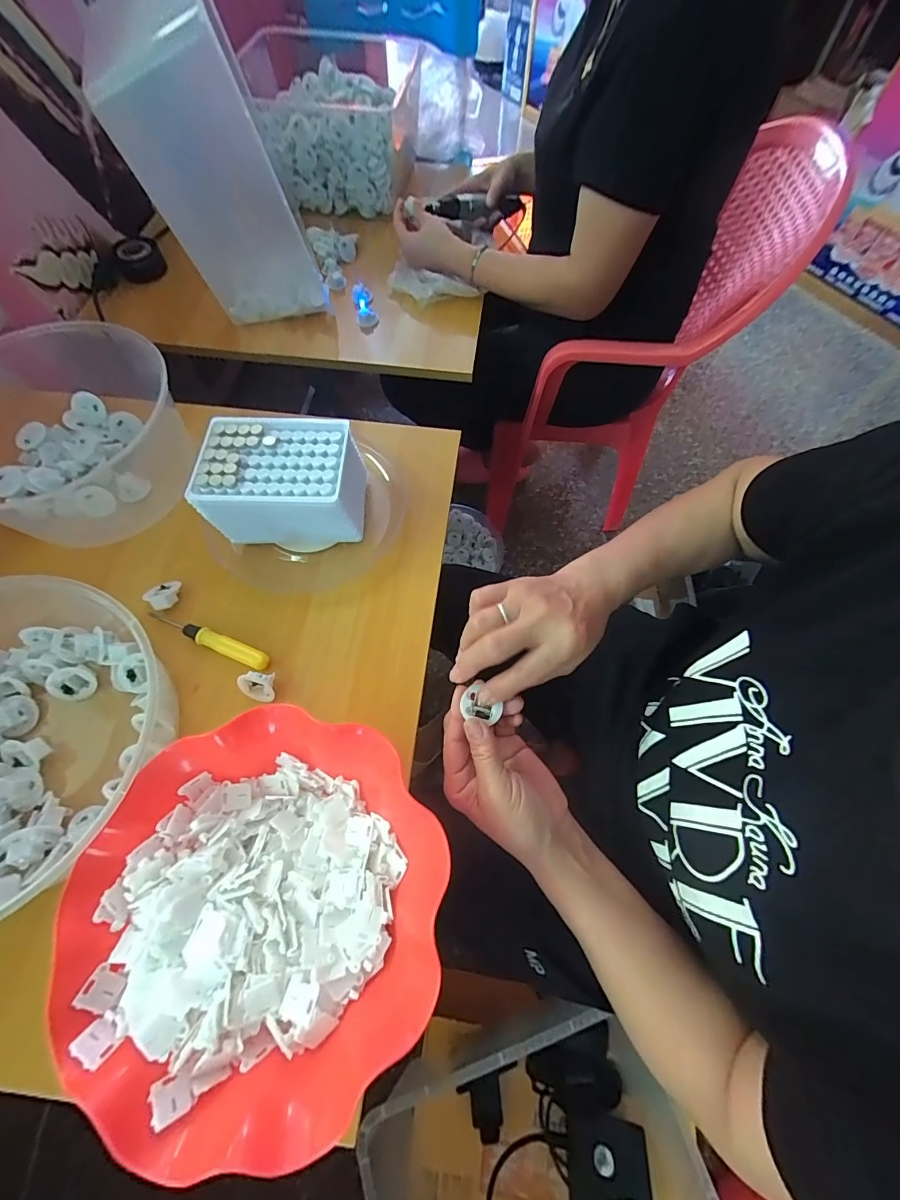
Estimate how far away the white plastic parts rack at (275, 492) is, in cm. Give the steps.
Opposite edges: (185, 488), (366, 486)
Actual span ~ 17.3 cm
Apparent span = sqrt((366 - 185)**2 + (488 - 486)**2) = 181 px
Focal length ~ 440 px
Distance from the camera = focal length * actual span / apparent span = 440 * 17.3 / 181 = 42.1 cm
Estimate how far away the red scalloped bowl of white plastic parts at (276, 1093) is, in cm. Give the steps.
Opposite edges: (270, 704), (270, 1179)
Actual span ~ 31.2 cm
Apparent span = 1179 - 704 = 475 px
Distance from the camera = focal length * actual span / apparent span = 440 * 31.2 / 475 = 28.9 cm
